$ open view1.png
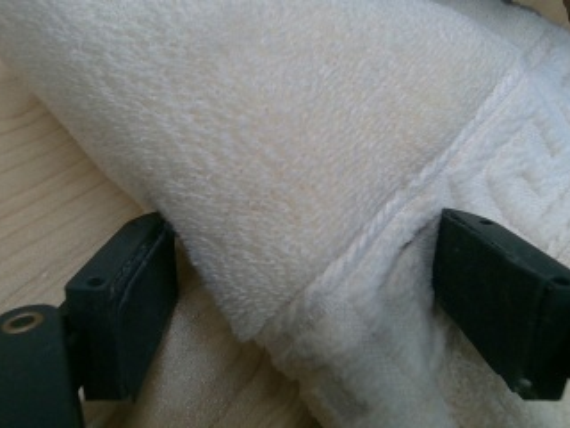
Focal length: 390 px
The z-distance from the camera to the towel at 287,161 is 88 mm.
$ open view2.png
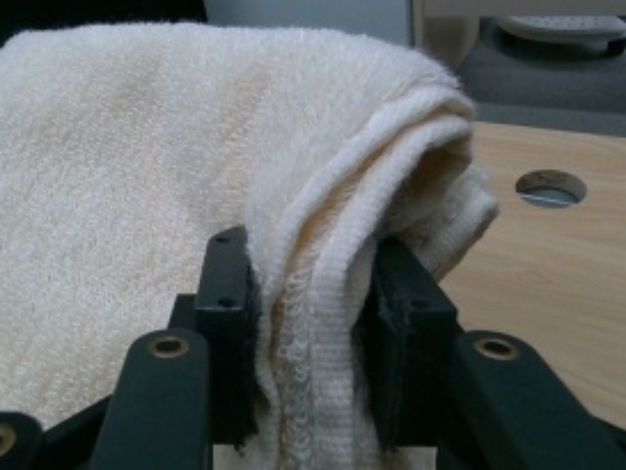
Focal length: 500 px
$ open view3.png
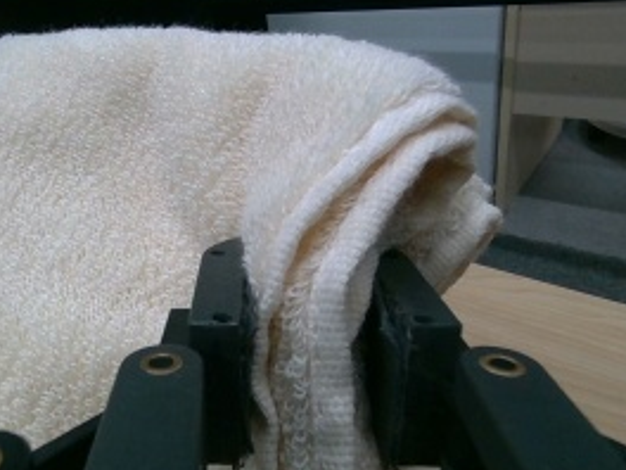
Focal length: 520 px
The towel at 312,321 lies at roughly 73 mm from the camera.
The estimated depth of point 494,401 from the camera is 63 mm.
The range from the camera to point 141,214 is 95 mm.
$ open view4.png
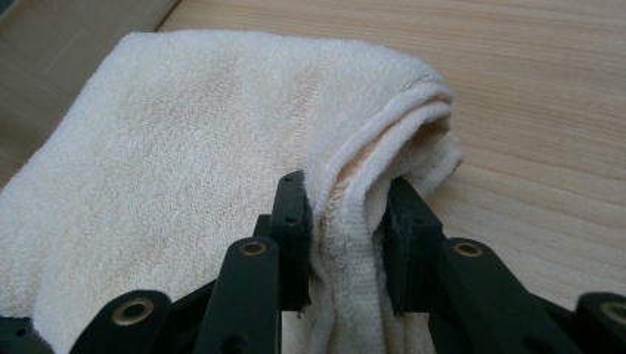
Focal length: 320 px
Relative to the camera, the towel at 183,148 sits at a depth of 98 mm.
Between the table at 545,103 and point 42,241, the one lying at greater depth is the table at 545,103.
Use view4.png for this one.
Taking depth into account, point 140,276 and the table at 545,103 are 165 mm apart.
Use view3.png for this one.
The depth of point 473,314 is 464 mm.
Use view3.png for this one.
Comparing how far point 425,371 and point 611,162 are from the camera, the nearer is point 425,371.
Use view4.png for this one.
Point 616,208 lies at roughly 110 mm from the camera.
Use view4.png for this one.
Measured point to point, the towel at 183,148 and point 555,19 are 175 mm apart.
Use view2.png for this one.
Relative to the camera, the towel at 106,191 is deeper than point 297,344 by 27 mm.
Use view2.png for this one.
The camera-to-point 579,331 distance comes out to 316 mm.
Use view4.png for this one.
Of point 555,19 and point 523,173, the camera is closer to point 523,173.
